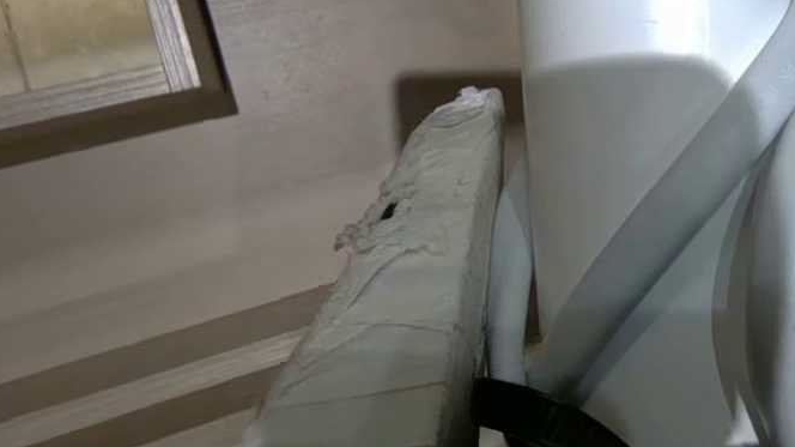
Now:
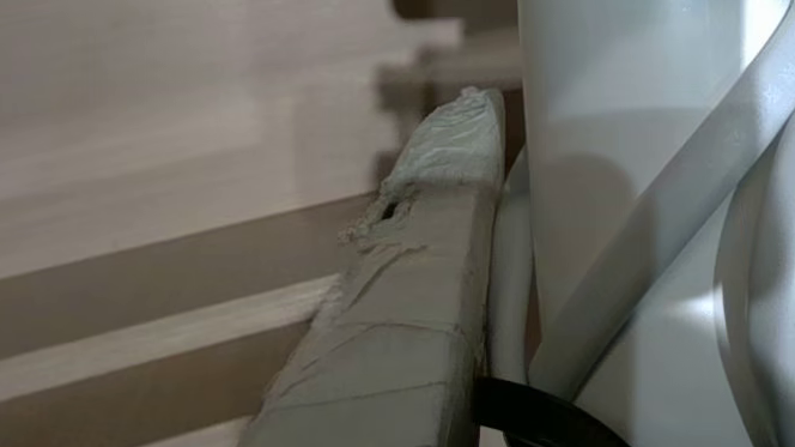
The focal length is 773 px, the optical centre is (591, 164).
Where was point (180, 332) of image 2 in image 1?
[198, 372]
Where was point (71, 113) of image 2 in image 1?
[113, 233]
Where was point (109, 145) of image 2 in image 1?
[140, 256]
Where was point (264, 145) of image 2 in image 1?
[255, 249]
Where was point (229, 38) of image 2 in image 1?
[229, 172]
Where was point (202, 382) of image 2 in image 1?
[217, 398]
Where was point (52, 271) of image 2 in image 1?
[94, 355]
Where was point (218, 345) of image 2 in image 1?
[226, 379]
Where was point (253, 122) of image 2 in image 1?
[247, 232]
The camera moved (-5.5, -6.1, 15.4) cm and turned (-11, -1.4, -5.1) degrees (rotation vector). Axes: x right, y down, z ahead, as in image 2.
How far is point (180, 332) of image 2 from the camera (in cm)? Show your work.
In image 1: (198, 372)
Lens distortion: small
With the camera's turn undone = (198, 372) rotated by (11, 1.4, 5.1) degrees = (222, 184)
Disparity in y = 184 - 332 = -148 px
Pixels from centre = 184 - 164 = 20 px
Depth = (focal length * move down - pixels from centre * move ahead) / disparity = (773 * (-6.1) - 20 * 15.4) / (-148) = (-4715.3 - 308) / (-148) = -5023.3 / (-148) = 33.9 cm
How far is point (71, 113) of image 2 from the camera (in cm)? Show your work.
In image 1: (113, 233)
Lens distortion: small
With the camera's turn undone = (113, 233) rotated by (11, 1.4, 5.1) degrees = (138, 43)
Disparity in y = 43 - 113 = -70 px
Pixels from centre = 43 - 164 = -121 px
Depth = (focal length * move down - pixels from centre * move ahead) / disparity = (773 * (-6.1) - (-121) * 15.4) / (-70) = (-4715.3 - (-1863.4)) / (-70) = -2851.9 / (-70) = 40.7 cm
